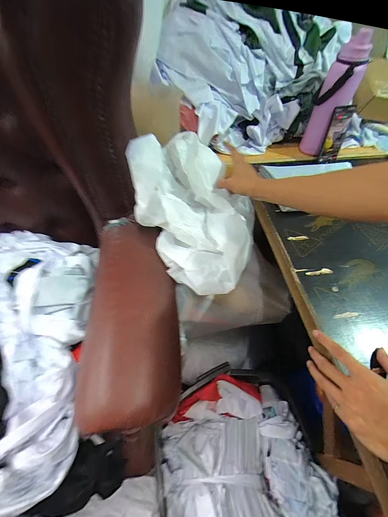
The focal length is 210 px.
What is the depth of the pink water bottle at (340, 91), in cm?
66.1
